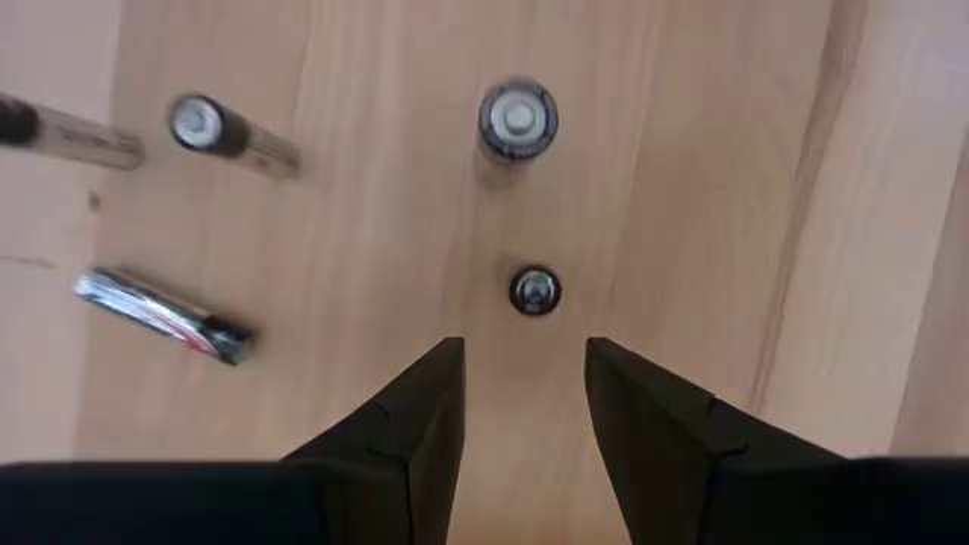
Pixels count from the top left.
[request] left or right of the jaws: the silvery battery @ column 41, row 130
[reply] left
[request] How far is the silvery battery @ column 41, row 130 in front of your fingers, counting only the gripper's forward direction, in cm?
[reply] 1.0
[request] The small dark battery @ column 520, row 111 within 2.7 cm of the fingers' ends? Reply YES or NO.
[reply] NO.
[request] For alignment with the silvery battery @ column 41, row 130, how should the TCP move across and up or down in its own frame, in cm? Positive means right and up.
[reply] -10.4, 4.9
